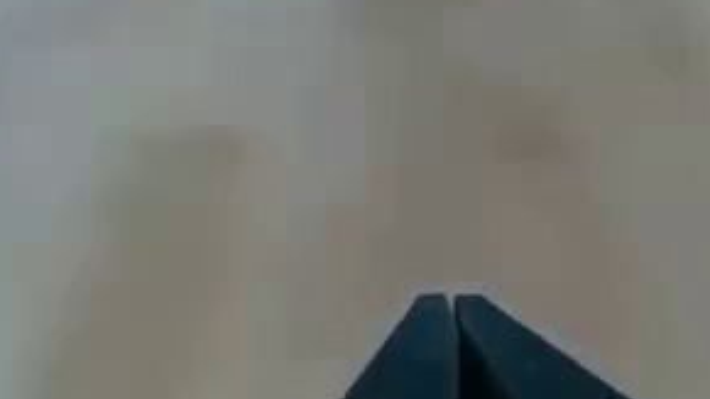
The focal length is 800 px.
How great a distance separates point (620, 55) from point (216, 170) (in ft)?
0.43

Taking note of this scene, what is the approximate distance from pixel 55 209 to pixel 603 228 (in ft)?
0.54

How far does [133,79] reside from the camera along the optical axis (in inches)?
10.99

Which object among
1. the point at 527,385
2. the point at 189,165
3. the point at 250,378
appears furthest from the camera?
the point at 189,165

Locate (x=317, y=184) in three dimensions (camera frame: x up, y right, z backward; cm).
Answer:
(0.4, -1.1, -23.4)

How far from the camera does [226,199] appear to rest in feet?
0.78

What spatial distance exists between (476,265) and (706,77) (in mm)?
93

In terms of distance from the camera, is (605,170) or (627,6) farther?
(627,6)

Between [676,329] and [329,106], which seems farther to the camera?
[329,106]

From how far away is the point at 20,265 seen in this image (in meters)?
0.24

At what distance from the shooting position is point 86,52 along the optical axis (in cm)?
29.4

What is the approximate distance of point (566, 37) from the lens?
252 millimetres

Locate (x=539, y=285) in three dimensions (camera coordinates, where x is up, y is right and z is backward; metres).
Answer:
(-0.022, 0.047, -0.200)

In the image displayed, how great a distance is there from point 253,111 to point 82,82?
7.0 cm

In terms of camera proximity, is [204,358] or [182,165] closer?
[204,358]

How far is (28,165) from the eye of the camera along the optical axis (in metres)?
0.26

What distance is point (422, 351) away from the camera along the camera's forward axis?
0.09m

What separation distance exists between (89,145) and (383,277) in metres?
0.12

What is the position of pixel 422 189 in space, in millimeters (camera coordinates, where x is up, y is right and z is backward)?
(3, 19, -226)

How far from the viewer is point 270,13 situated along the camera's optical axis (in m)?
0.29

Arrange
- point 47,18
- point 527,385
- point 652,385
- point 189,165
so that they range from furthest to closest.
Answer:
point 47,18 → point 189,165 → point 652,385 → point 527,385

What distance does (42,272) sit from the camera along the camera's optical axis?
0.23 metres

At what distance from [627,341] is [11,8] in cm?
27.0
